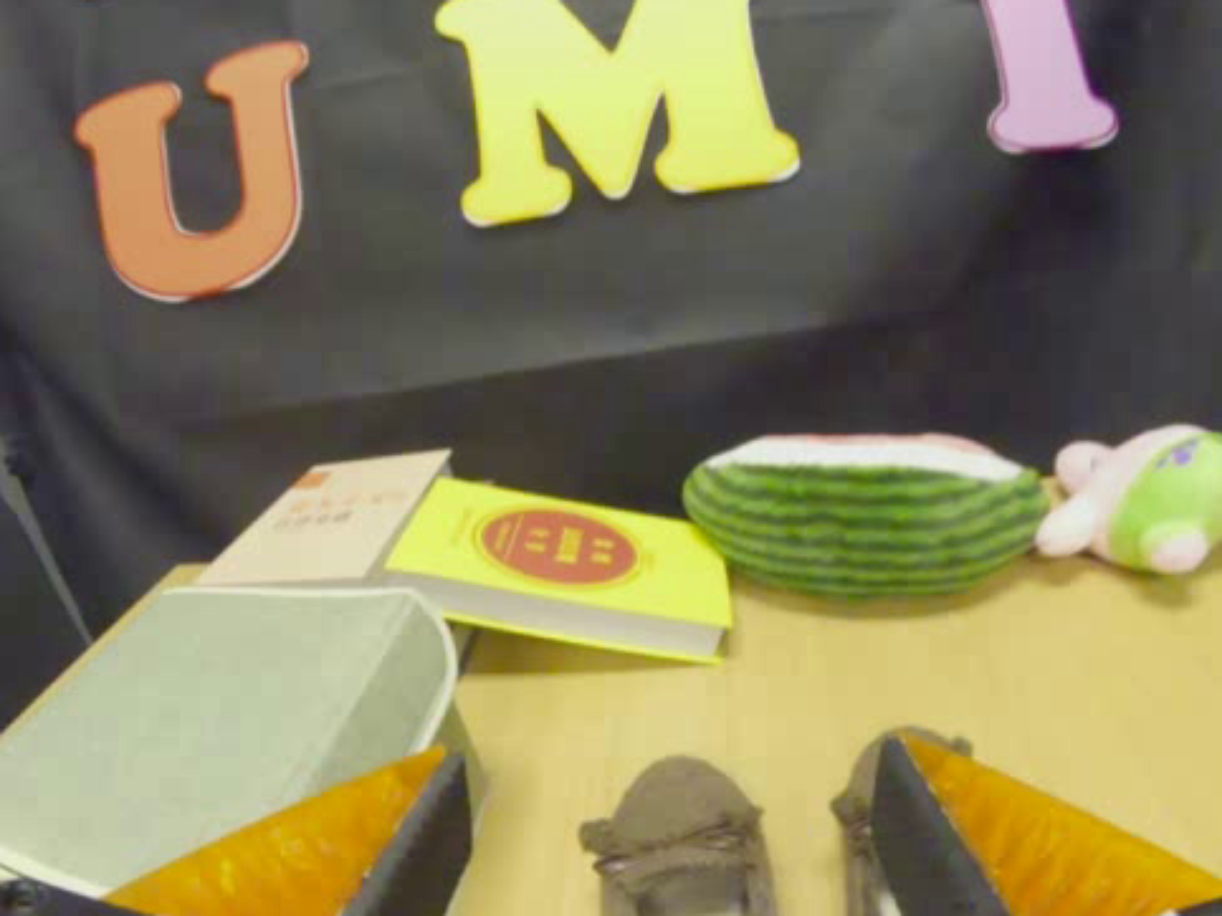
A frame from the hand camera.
Input: Suppose the picture is mirrored left-to-right. Is the tan booklet at [325, 535] then to the left or right of the small plush toy at [1180, 484]?
Output: Right.
Input: If a crop mistakenly cut the ribbed green watermelon toy at [853, 517] out of the photo, which half was kept, left or right?
Output: Left.
Input: Which half, top or bottom, does the tan booklet at [325, 535] occupy after the frame is given a three-quarter turn anticlockwise?
Output: Top.
Input: Compared with the spot now at the image centre, does the ribbed green watermelon toy at [853, 517] slip out of the picture later or earlier when the camera turns left?
Output: Earlier.
